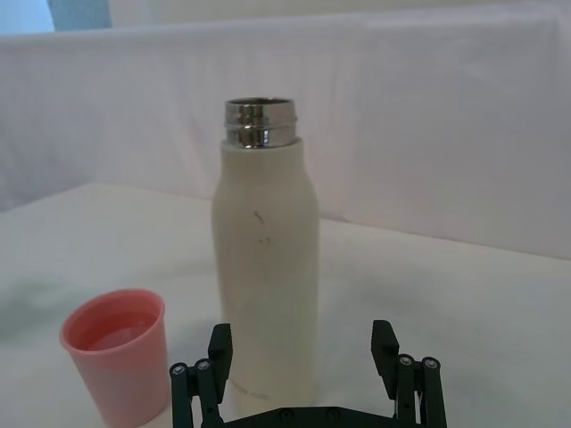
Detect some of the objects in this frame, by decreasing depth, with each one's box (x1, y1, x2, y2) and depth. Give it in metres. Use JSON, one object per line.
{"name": "pink cup", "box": [60, 289, 170, 428], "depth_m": 0.280}
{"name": "white bottle", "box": [212, 98, 319, 416], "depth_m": 0.188}

